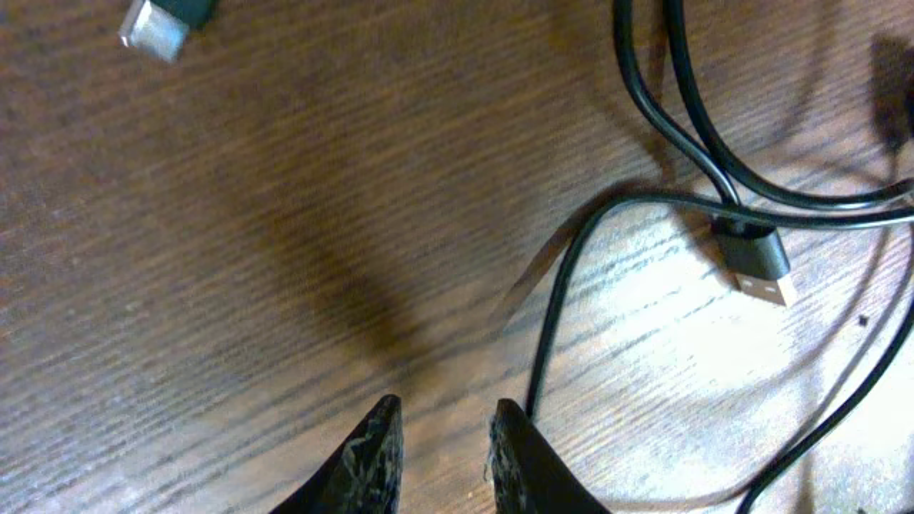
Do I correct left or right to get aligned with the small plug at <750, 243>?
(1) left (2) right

(2) right

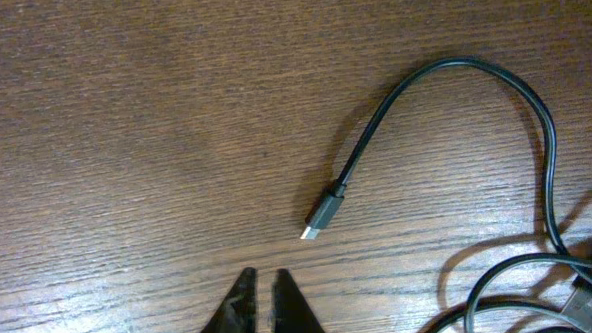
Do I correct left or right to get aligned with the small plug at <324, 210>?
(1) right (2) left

(1) right

